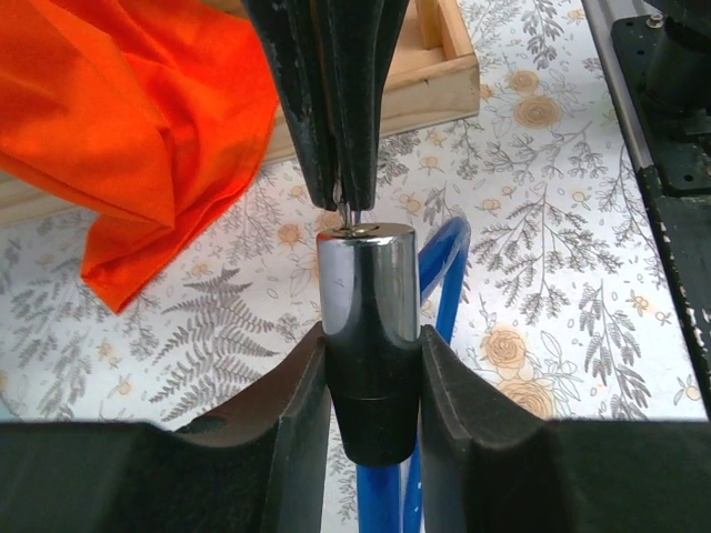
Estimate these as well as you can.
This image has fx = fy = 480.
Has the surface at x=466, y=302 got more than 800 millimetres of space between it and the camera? no
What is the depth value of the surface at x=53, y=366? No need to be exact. About 396 millimetres.
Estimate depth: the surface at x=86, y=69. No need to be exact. Estimated at 356 millimetres.
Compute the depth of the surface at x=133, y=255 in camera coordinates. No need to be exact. It's roughly 428 millimetres from the lens.
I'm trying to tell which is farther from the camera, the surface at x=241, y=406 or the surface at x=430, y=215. The farther one is the surface at x=430, y=215.
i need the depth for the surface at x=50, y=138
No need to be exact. Approximately 320 millimetres.
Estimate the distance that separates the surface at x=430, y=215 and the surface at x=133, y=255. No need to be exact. Around 260 millimetres, point to point.
